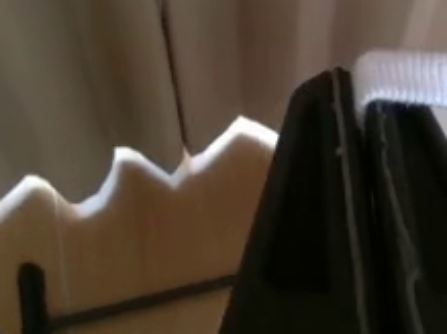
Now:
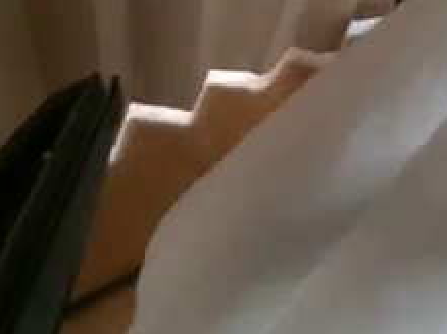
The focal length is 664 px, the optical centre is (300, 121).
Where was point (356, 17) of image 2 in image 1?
out of view
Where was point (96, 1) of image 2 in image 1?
out of view
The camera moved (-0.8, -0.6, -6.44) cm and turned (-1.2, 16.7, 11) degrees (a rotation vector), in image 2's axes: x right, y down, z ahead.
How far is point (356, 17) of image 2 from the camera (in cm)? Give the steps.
In image 1: out of view, so can't triangulate
Depth: about 153.2 cm
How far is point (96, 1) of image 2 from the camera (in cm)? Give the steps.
In image 1: out of view, so can't triangulate
Depth: about 97.1 cm
